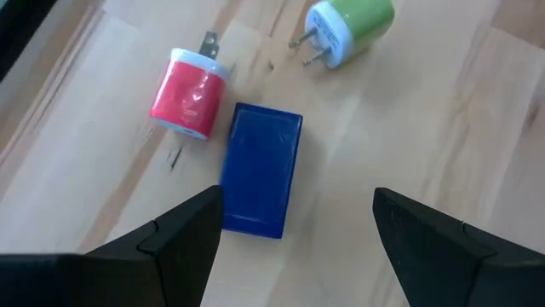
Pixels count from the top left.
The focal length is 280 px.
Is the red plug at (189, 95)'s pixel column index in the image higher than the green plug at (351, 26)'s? No
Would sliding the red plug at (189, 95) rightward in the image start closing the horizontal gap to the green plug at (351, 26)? Yes
